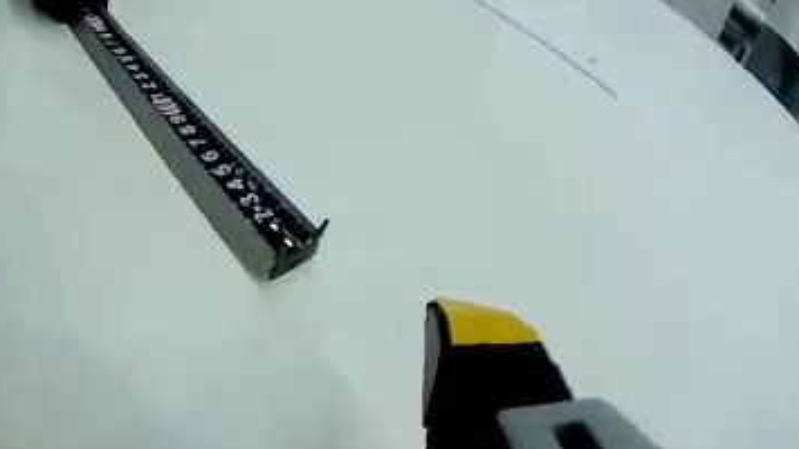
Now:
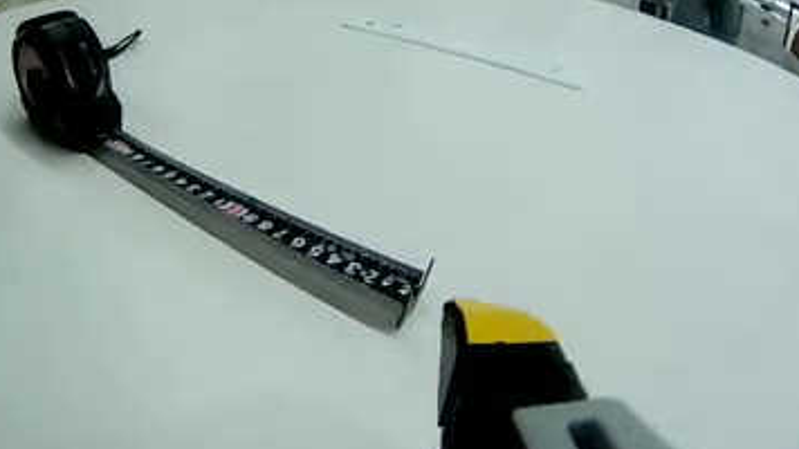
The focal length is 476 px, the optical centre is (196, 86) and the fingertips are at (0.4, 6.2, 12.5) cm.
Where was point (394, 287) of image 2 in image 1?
[278, 234]
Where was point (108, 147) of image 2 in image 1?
[86, 21]
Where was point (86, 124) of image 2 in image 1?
out of view
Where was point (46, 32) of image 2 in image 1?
out of view
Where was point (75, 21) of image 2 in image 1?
out of view
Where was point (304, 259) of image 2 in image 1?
[207, 175]
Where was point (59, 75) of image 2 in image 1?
out of view
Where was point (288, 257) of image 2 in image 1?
[196, 169]
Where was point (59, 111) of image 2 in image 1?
out of view
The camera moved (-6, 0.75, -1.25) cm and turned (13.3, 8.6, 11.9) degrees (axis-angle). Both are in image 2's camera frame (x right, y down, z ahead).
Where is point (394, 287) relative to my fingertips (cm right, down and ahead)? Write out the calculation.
In image 1: (278, 234)
Lens distortion: too large to triangulate
Depth ≈ 17.2 cm
Right of the camera ≈ 8.2 cm
Down from the camera ≈ 8.3 cm
Offset = (right, down, depth) − fingertips = (8.2, 8.3, 17.2) − (0.4, 6.2, 12.5) = (7.8, 2.1, 4.7) cm
Between the fingers? no
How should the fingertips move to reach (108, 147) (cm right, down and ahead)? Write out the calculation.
In image 1: (86, 21)
Lens distortion: small
Corrected for the turn = (86, 21) rotated by (-13.3, -8.6, -11.9) degrees = (7, 164)
Disparity in x = 7 − 108 = -101 px
Pixels from centre = 7 − 196 = -189 px
Depth = (focal length × move right − pixels from centre × move ahead) ÷ disparity = (476 × (-6) − (-189) × (-1.25)) ÷ (-101) = (-2856 − 236.25) ÷ (-101) = -3092.25 ÷ (-101) = 30.6 cm
Right of the camera = (x − centre x) × depth ÷ focal length = (108 − 196) × 30.6 ÷ 476 = -5.7 cm
Down from the camera = (y − centre y) × depth ÷ focal length = (147 − 86) × 30.6 ÷ 476 = 3.9 cm
Offset = (right, down, depth) − fingertips = (-5.7, 3.9, 30.6) − (0.4, 6.2, 12.5) = (-6.1, -2.3, 18.1) cm
Between the fingers? no
